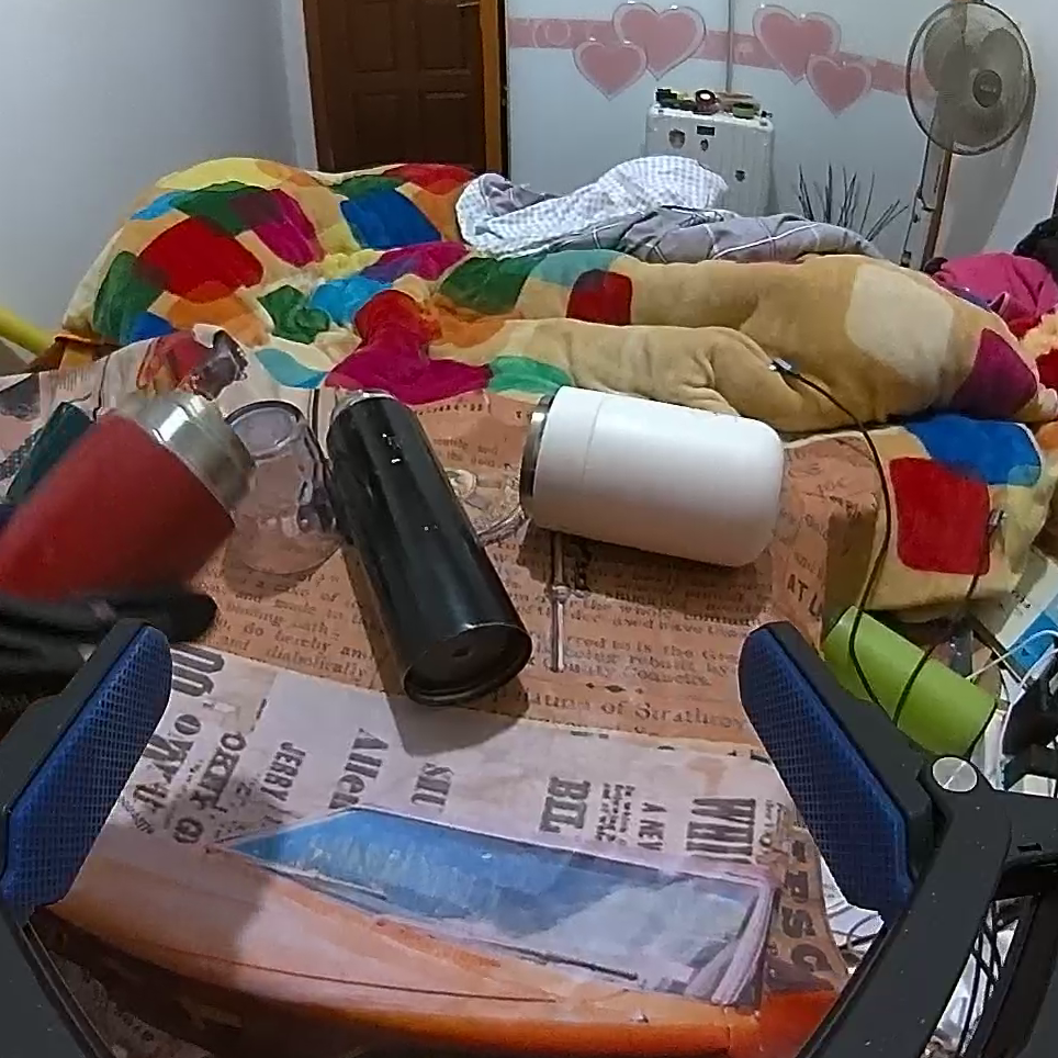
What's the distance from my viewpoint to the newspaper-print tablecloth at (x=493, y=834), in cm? 25.6
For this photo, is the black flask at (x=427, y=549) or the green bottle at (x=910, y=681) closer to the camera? black flask
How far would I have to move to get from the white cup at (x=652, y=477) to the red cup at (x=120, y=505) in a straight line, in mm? 250
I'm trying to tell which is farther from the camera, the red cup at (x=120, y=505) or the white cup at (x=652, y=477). white cup
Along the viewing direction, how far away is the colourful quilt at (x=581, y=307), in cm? 80.1
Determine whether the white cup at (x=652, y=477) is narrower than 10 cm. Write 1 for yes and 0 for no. 1
